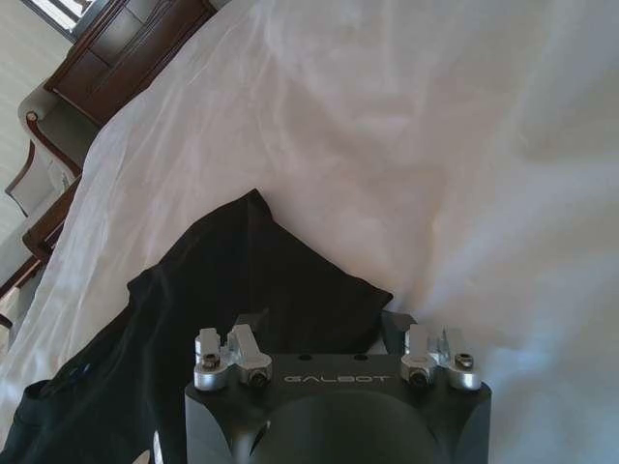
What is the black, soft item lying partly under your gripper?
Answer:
It is a piece of clothing that looks like a shirt.
Looking at this photo, what's the depth of point [326, 313]?
Answer:
~24.0 cm
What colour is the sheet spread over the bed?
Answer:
The sheet is white.
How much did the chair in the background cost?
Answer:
I can't tell the chair's price from this photo.
Estimate, in the real 3D scene, the distance from point [326, 313] to the black sleeve cloth at [271, 280].
Answer:
~5.7 cm
Who's closer to the camera, the black sleeve cloth at [271, 280] or point [27, 86]?
Answer:
the black sleeve cloth at [271, 280]
How far does point [457, 188] lie from the point of view of this shot?
Answer:
~23.1 cm
